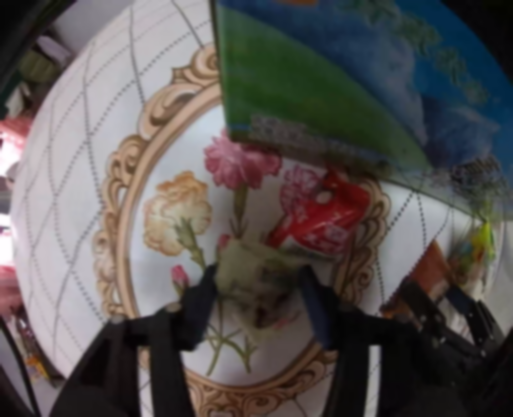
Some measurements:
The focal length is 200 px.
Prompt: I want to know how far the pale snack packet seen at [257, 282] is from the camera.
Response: roughly 10 centimetres

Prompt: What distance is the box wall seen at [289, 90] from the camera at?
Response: roughly 5 centimetres

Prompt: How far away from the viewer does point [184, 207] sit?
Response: roughly 11 centimetres

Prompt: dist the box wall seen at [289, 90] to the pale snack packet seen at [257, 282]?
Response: roughly 9 centimetres

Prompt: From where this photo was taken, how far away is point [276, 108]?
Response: roughly 6 centimetres

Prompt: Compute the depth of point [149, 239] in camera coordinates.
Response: roughly 11 centimetres

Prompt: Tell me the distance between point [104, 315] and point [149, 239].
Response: roughly 8 centimetres

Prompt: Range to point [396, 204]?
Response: roughly 12 centimetres

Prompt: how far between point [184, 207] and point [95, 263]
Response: roughly 8 centimetres

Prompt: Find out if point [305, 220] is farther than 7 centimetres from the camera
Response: yes

